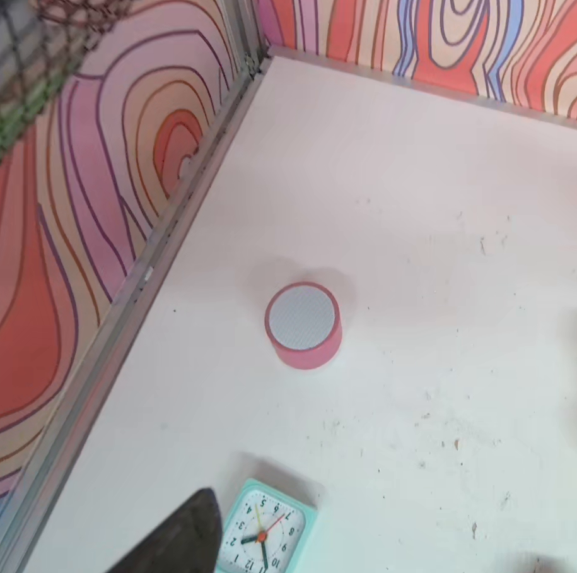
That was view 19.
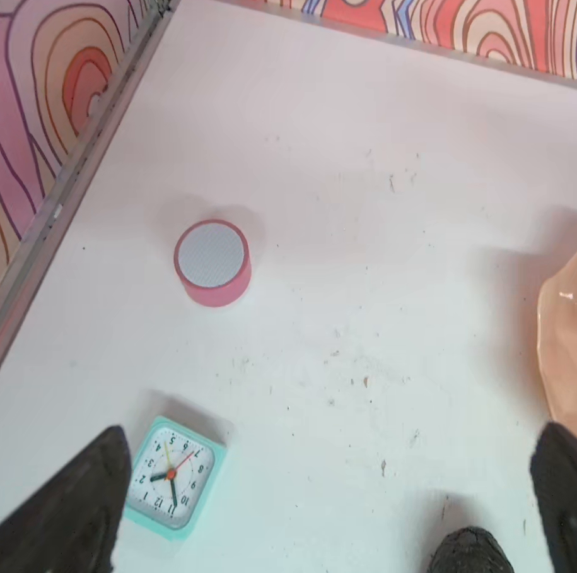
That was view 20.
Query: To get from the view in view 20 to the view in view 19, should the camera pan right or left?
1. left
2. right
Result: 1.
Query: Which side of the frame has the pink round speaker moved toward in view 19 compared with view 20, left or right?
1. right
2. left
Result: 1.
